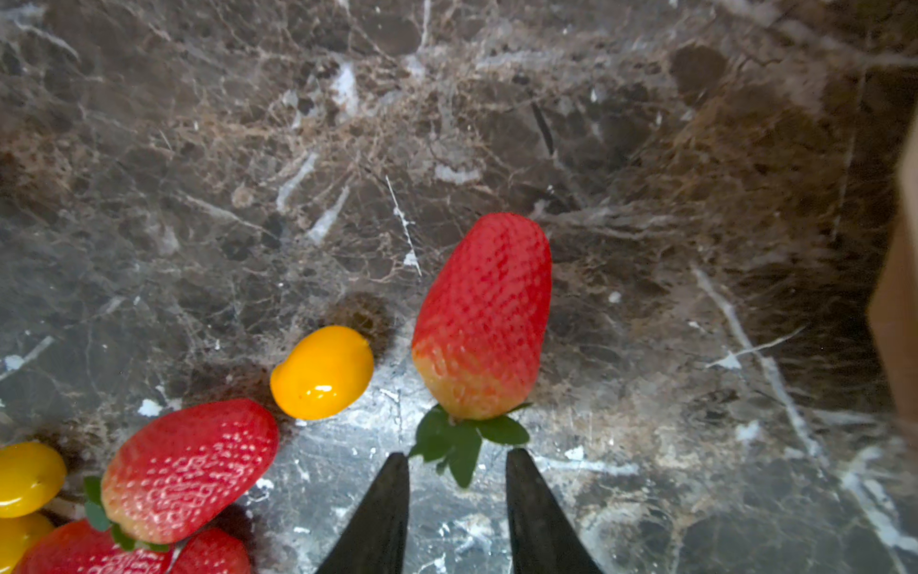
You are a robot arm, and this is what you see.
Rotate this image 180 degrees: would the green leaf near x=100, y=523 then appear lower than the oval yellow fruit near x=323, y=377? no
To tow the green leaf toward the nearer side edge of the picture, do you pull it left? yes
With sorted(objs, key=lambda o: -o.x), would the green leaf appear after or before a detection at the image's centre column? after
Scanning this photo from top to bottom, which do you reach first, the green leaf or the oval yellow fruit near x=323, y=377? the oval yellow fruit
